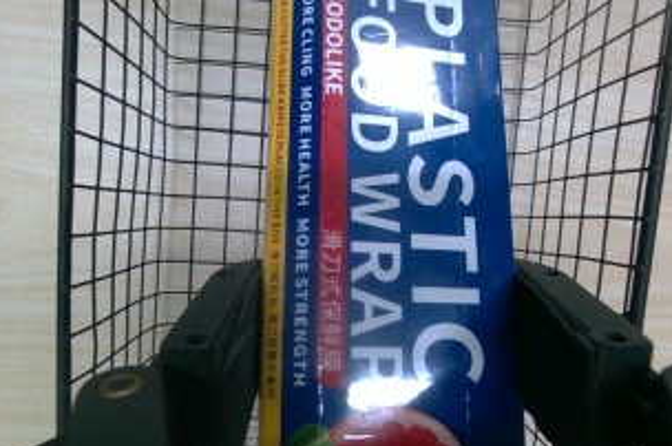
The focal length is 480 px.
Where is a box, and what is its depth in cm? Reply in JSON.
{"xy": [392, 413], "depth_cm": 8.3}
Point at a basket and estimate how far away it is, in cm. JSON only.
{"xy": [164, 107], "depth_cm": 18.3}
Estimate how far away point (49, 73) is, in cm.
18.0
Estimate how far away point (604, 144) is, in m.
0.199
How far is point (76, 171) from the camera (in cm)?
18.3
